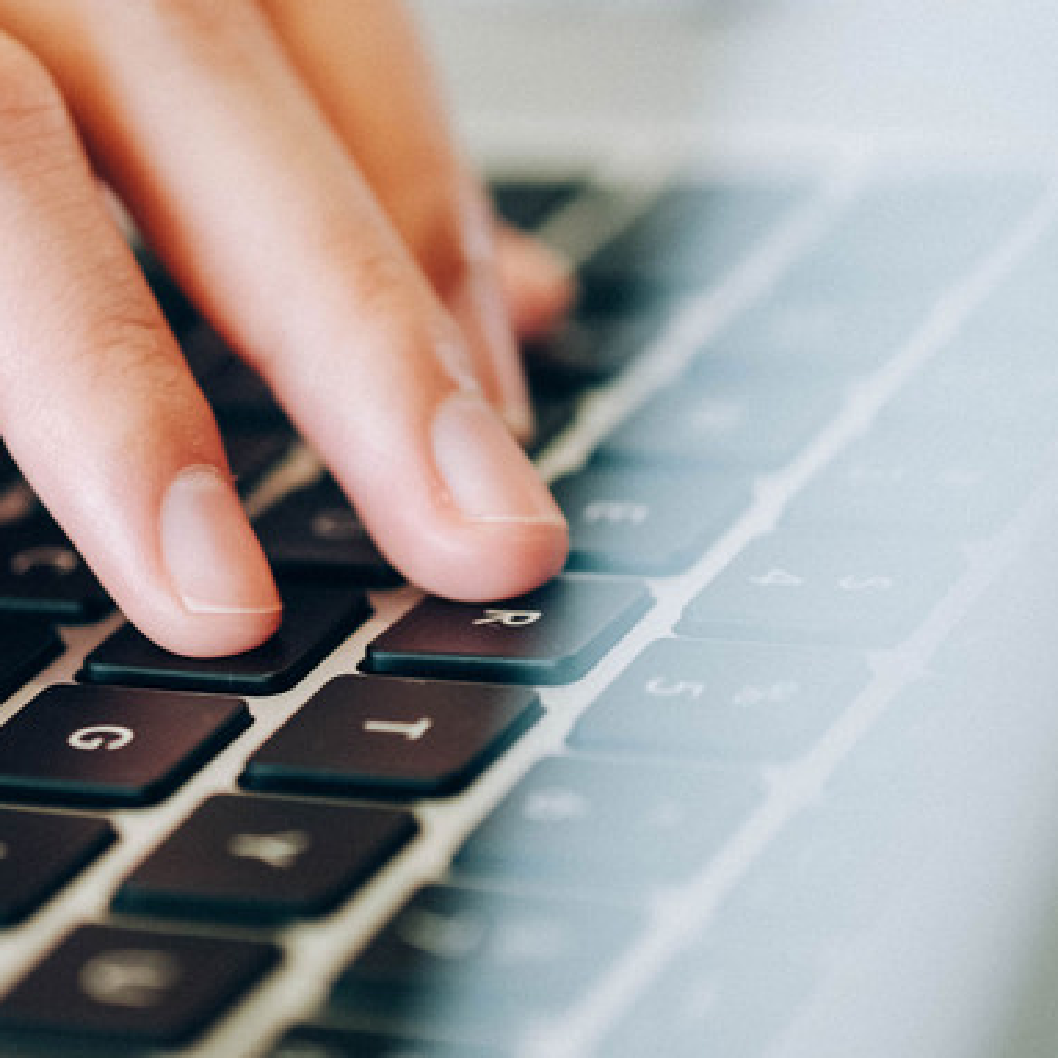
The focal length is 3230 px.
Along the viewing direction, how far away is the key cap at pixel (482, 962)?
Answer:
18.6 cm
